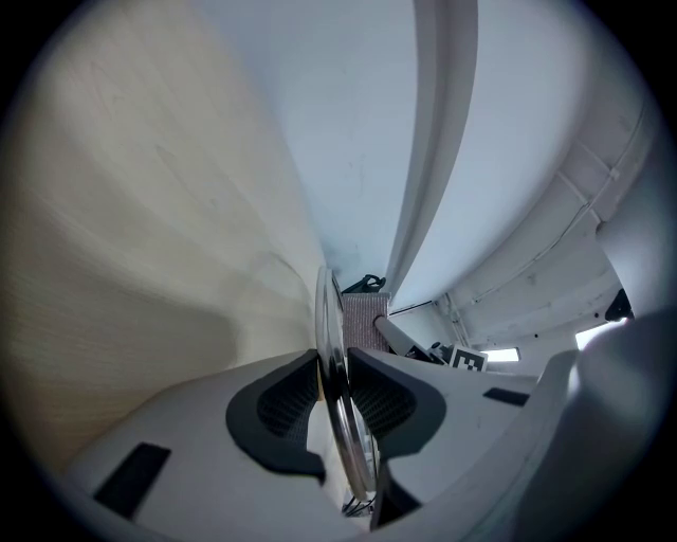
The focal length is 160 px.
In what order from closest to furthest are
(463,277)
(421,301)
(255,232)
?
(255,232) < (463,277) < (421,301)

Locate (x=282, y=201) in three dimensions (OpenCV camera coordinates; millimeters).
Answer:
(-121, -150, 327)

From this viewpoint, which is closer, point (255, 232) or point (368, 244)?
point (255, 232)

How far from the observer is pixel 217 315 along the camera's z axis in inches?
3.57

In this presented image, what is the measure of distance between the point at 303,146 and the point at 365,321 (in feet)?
2.358

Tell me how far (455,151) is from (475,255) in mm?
1847

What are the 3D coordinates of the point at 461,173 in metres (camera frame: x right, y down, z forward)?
(0.660, -0.512, 0.641)

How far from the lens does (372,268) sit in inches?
67.22

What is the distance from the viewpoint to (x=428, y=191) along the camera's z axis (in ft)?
2.880

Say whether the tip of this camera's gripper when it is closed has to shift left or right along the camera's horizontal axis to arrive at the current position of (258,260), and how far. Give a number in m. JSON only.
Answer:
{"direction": "left", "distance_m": 0.096}

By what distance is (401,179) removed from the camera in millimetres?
820

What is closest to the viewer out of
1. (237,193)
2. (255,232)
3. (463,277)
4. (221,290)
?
(221,290)

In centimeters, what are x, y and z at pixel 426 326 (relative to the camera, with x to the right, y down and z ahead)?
(244.1, 157.2, 387.9)

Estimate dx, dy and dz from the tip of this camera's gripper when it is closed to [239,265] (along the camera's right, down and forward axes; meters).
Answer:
(-0.097, -0.057, 0.022)

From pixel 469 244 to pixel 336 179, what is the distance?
1.572m

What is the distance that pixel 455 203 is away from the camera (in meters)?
0.841

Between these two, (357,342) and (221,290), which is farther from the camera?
(357,342)

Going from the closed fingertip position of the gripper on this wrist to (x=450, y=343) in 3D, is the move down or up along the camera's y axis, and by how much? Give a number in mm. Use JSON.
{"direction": "down", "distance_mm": 1960}

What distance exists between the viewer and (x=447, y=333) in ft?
11.974

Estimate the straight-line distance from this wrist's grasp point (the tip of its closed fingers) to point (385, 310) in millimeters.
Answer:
170

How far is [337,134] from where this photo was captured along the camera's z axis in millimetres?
563

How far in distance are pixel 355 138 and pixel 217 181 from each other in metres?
0.715

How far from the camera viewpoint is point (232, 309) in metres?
0.107

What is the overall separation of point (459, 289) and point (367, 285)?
2951mm

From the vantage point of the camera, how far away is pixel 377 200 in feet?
3.046

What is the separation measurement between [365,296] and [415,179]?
0.916 m

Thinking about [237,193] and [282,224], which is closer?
[237,193]
